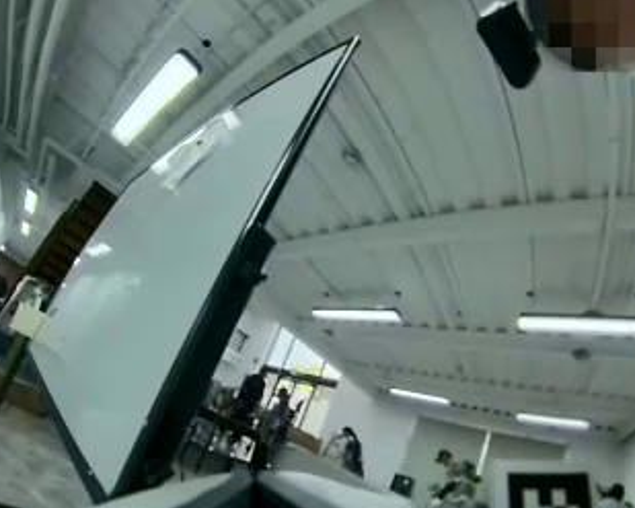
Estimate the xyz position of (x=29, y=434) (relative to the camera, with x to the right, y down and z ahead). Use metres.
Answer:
(-2.230, 1.354, 1.479)

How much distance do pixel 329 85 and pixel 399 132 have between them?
1.649 m

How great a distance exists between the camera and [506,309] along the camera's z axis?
10.016 ft

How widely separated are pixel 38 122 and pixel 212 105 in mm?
2034

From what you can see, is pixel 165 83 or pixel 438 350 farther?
pixel 438 350

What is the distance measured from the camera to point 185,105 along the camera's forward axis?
223.6 cm

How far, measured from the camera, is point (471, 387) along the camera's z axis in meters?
4.677

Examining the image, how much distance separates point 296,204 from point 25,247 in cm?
419.4

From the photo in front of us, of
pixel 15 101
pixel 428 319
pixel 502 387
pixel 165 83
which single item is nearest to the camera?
pixel 165 83

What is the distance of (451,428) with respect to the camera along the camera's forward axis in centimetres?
513.2

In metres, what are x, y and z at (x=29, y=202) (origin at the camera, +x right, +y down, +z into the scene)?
(-4.107, -1.005, 3.411)

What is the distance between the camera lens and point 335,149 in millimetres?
2261

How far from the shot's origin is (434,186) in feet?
7.433

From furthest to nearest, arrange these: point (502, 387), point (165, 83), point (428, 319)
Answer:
1. point (502, 387)
2. point (428, 319)
3. point (165, 83)

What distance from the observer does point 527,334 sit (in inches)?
128.89

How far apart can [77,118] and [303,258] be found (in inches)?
112.51

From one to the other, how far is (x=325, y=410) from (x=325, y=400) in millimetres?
182

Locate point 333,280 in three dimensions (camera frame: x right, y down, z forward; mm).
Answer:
(202, 317, 3797)

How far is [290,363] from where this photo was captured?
445.6 centimetres

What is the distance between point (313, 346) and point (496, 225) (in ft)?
10.386

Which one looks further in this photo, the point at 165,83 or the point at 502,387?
the point at 502,387

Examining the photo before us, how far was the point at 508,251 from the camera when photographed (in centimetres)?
246.3
